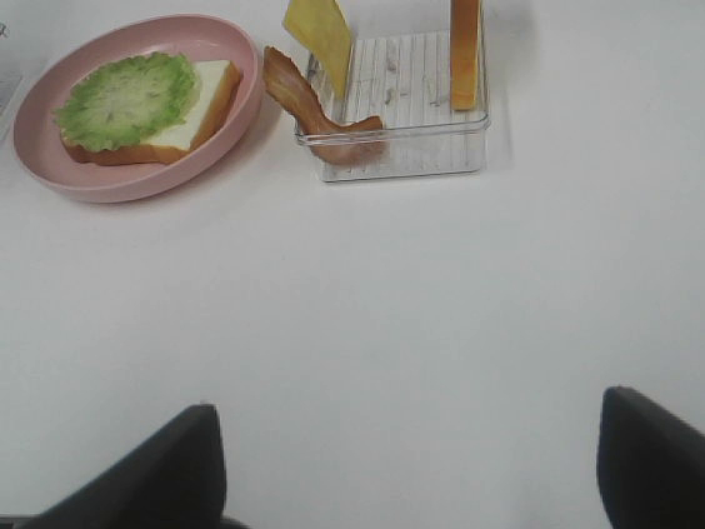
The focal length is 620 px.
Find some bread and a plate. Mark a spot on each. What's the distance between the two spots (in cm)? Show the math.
Bread: at (170, 144), depth ≈ 47.1 cm
Plate: at (204, 38), depth ≈ 56.1 cm
Offset across the image ≈ 11.4 cm
Depth offset = 56.1 - 47.1 = 9.0 cm
Distance = sqrt(offset across the image^2 + depth offset^2) = sqrt(11.4^2 + 9.0^2) = 14.5 cm
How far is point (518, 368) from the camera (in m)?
0.36
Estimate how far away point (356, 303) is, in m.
0.40
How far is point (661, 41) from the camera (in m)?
0.50
